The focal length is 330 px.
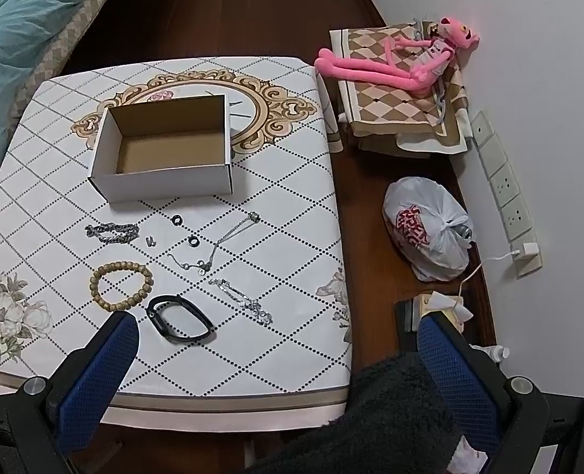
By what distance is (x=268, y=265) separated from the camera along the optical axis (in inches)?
16.14

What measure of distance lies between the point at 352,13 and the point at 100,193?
158.5 cm

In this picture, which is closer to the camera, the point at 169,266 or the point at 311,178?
the point at 169,266

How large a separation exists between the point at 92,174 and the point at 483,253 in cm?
92.9

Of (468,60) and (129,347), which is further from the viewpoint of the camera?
(468,60)

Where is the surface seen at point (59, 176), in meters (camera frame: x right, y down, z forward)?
(-0.365, -0.091, 0.426)

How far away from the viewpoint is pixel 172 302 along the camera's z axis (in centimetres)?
38.0

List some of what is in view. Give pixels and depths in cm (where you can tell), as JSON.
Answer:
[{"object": "open cardboard box", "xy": [167, 181], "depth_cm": 39.0}, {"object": "white plastic bag", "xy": [435, 232], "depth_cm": 75.3}, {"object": "wooden bead bracelet", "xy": [121, 284]}, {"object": "pink plush toy", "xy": [394, 65], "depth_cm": 90.2}, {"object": "dark chain bracelet", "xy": [112, 232]}, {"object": "black watch band", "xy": [181, 319]}]

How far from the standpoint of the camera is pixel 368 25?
4.501 ft

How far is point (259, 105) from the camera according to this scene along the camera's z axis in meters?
0.51

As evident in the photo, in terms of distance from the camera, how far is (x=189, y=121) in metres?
0.45

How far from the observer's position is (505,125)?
677 millimetres

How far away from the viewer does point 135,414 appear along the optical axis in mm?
325

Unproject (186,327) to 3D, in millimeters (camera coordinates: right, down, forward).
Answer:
(-124, 109, 371)

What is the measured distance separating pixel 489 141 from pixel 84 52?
165.0 cm

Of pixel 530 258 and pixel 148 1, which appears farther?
pixel 148 1

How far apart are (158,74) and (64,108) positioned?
193 mm

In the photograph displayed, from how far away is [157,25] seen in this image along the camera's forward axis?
124.9 centimetres
